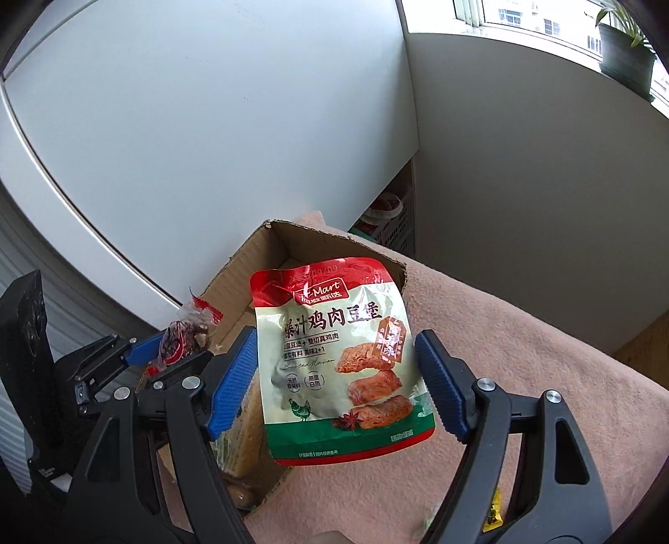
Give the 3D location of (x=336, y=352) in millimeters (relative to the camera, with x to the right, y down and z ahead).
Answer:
(0, 38, 106)

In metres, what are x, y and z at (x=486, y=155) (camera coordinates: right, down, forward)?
(0.349, -0.252, 0.484)

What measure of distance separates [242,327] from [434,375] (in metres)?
0.231

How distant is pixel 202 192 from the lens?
0.246 metres

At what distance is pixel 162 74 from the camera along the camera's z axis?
149 millimetres

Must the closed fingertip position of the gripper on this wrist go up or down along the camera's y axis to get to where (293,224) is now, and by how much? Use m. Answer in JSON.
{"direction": "up", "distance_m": 0.076}

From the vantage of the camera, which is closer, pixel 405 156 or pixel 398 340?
pixel 398 340

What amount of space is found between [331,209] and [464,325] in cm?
29.7

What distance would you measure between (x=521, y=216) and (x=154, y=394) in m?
0.729

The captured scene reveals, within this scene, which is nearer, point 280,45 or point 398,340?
point 398,340

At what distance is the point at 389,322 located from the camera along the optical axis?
0.370 ft

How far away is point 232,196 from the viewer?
0.280 metres

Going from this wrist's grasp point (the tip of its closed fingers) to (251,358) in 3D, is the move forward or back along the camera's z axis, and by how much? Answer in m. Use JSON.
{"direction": "back", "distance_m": 0.025}

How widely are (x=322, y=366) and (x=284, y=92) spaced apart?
31.1cm

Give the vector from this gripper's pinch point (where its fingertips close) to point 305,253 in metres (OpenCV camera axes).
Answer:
(-0.035, -0.048, 0.151)

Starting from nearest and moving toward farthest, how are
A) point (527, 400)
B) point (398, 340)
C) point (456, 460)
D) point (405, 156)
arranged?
1. point (527, 400)
2. point (398, 340)
3. point (456, 460)
4. point (405, 156)

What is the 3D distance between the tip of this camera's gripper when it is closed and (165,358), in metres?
0.132

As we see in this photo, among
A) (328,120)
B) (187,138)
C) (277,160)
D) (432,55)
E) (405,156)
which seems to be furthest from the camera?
(405,156)

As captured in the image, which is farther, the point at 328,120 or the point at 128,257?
the point at 328,120

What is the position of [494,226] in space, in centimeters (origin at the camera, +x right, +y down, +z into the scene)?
(44.1, -10.5, 61.3)

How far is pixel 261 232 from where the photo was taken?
0.266m

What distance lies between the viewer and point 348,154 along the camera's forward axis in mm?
411

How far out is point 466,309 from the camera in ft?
0.715

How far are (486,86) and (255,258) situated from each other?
21.00 inches

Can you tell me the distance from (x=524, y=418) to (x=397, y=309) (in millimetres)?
76

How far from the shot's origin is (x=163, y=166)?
198 millimetres

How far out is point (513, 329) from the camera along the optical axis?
192 mm
